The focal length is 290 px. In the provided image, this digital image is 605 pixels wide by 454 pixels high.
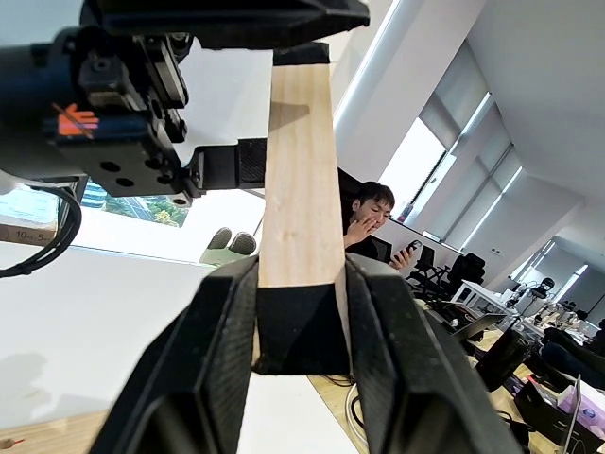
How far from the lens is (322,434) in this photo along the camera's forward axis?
1.480 feet

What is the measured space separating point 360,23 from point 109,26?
3.14 inches

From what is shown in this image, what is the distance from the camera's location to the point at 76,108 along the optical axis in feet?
0.316

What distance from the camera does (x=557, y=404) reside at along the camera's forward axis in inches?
34.58

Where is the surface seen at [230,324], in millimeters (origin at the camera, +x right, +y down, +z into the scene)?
(-16, 18, 64)

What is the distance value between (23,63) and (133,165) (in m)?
0.047

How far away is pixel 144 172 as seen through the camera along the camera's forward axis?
0.113 meters

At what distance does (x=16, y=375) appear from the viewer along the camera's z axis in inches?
12.43

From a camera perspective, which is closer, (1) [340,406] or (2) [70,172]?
(2) [70,172]

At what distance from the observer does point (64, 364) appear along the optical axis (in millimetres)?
357

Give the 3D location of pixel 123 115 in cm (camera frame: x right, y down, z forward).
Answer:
(-6.0, -4.3, 9.7)

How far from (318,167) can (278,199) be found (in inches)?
0.84

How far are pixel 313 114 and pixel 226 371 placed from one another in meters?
0.110

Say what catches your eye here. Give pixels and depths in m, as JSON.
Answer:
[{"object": "wooden bar", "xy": [301, 171], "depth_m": 0.116}]

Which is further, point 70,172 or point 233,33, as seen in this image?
point 70,172

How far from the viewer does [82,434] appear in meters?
0.297

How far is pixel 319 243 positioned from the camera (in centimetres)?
10.2

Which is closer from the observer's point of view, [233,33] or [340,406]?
[233,33]
